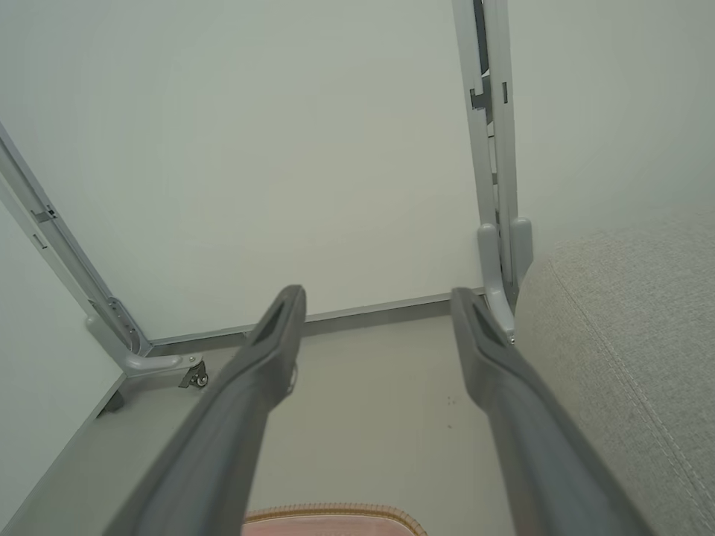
Is the spot at pixel [353, 473] more remote from the camera than the spot at pixel [541, 473]?
A: No
B: Yes
B
Of the spot at pixel [628, 41] and the spot at pixel [147, 184], which has the smaller depth?
A: the spot at pixel [147, 184]
B: the spot at pixel [628, 41]
B
What's the z-distance of the spot at pixel [660, 199] from the camera?
A: 7.9 inches
B: 27.1 inches
C: 4.2 inches
D: 14.6 inches
B
Say whether the spot at pixel [533, 105] sits closer to the lens than the spot at pixel [211, 182] does.
A: No
B: Yes
B
If you measured straight from the spot at pixel [353, 473] to the spot at pixel [628, 41] with a ruler, what would you get?
A: 34.0 inches
B: 22.1 inches
C: 52.3 inches
A
